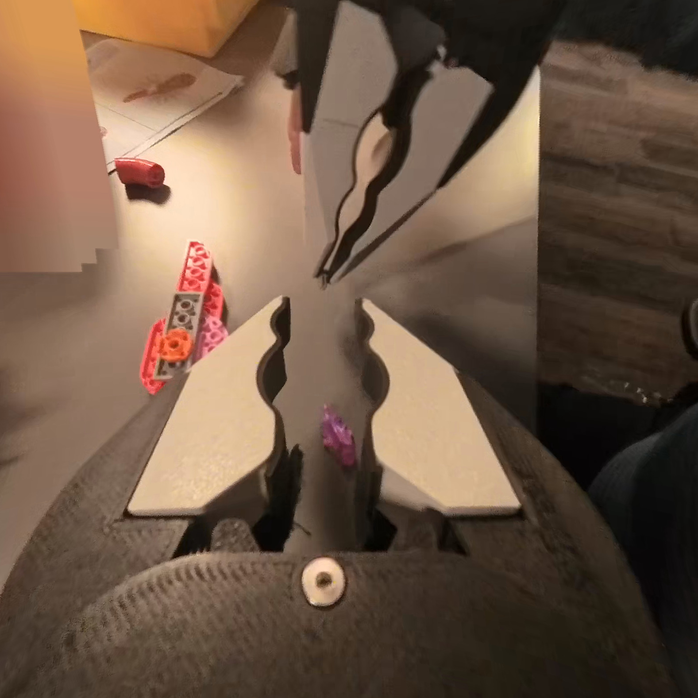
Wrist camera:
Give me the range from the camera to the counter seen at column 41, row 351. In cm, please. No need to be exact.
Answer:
17 centimeters
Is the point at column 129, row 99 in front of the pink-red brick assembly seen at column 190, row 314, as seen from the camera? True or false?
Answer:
false
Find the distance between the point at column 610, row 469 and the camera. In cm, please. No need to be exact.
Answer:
26 centimeters
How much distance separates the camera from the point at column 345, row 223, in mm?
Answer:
227 millimeters
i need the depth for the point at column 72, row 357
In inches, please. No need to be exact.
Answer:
7 inches
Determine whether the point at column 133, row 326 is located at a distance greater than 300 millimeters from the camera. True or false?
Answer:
false
